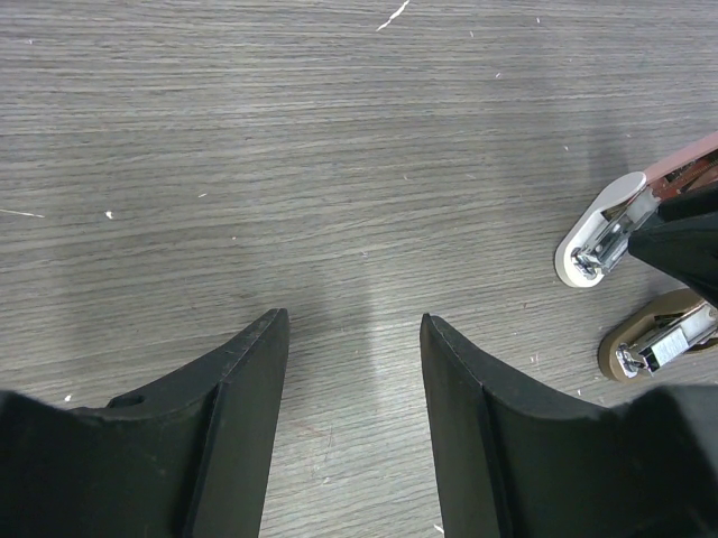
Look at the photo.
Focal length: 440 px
Not the pixel distance, the real one: how far is pixel (305, 48) from pixel (43, 293) (centimeters)? -> 15.1 cm
quick check: pixel (43, 293) or pixel (420, 498) closer to cam? -> pixel (43, 293)
Estimate the distance from the camera to pixel (432, 218). I need it in centimeters. -> 21.3 cm
What's the depth to pixel (150, 330) (centimeters)? -> 17.7 cm
If you stretched a string from pixel (150, 330) straight to pixel (432, 218), how long would it be (centimeters)? -> 13.5 cm
Quick one: depth of pixel (305, 48) (centimeters)? -> 20.0 cm
How far is pixel (503, 184) to pixel (377, 172) (centimeters)? -> 6.8 cm
